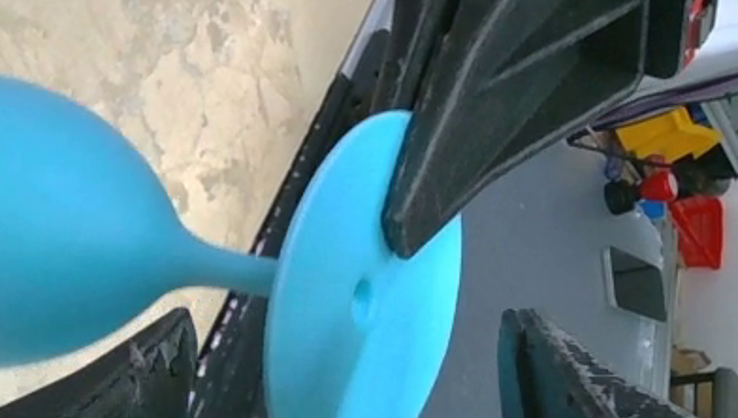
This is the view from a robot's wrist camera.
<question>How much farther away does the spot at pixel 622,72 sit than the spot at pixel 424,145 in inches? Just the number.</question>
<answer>1.4</answer>
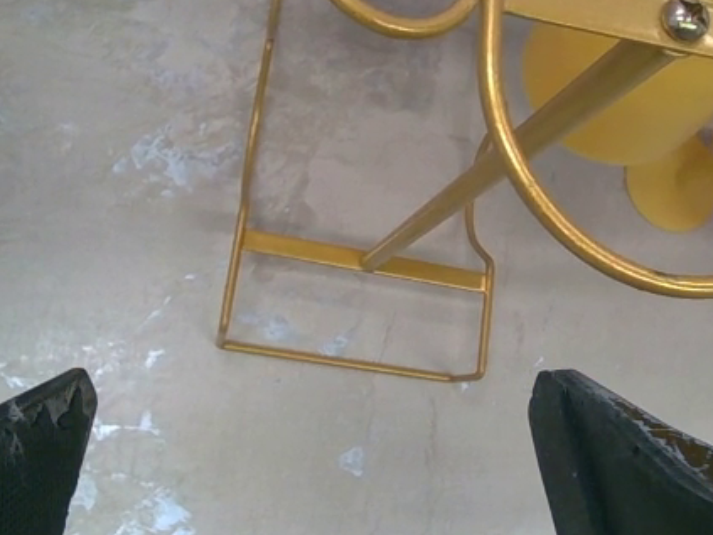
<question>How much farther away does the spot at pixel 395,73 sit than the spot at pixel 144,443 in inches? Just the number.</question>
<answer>2.7</answer>
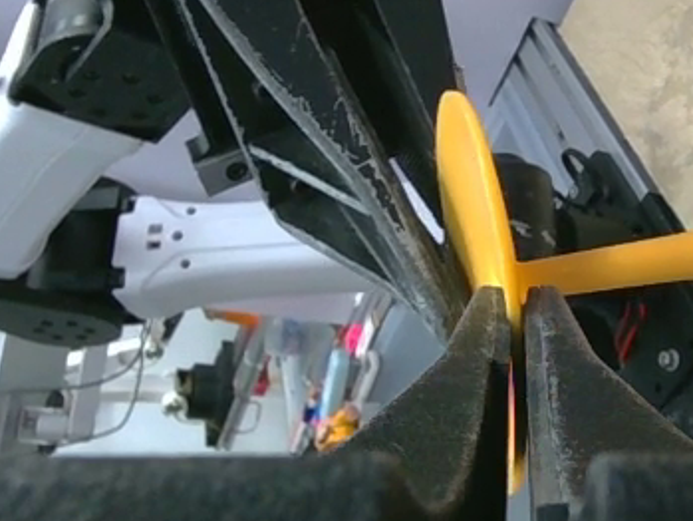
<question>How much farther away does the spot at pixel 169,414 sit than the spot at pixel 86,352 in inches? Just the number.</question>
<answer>22.1</answer>
